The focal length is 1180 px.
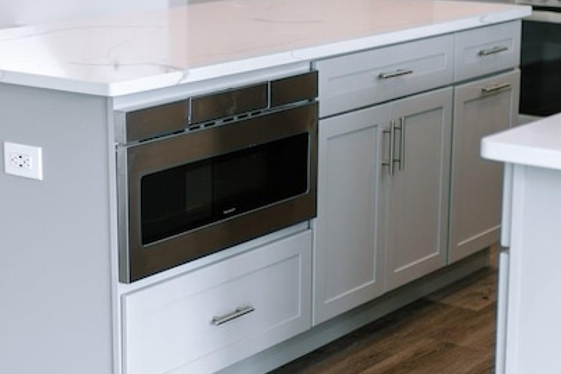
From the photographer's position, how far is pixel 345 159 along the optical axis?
11.0 feet

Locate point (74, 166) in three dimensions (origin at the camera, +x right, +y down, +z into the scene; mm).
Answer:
(-465, -46, 2656)

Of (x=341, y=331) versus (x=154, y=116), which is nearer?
(x=154, y=116)

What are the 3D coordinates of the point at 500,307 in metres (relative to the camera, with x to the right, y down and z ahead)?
(0.41, 0.23, 2.24)

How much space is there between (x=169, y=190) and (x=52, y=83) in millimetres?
384

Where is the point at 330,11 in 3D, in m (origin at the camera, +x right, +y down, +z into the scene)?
(0.16, -0.57, 3.84)

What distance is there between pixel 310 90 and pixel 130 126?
2.32 feet

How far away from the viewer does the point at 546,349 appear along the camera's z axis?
219cm

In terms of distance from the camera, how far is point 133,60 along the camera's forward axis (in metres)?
2.80

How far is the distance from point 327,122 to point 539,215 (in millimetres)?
1167

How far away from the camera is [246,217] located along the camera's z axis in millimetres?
2990

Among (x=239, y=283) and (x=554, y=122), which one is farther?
(x=239, y=283)

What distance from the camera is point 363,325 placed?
370cm

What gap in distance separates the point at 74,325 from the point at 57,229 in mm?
229

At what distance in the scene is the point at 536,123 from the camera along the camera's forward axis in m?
2.30

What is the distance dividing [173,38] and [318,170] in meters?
0.54

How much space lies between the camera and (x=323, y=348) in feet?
11.5

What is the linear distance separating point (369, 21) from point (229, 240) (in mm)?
1016

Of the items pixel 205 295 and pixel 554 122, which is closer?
pixel 554 122

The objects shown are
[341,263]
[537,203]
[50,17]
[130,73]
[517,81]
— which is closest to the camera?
[537,203]

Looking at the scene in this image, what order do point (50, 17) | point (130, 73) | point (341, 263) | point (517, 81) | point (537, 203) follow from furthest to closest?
1. point (50, 17)
2. point (517, 81)
3. point (341, 263)
4. point (130, 73)
5. point (537, 203)

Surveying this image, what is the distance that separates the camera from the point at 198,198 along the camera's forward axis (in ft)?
9.37

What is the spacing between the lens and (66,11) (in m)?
6.25
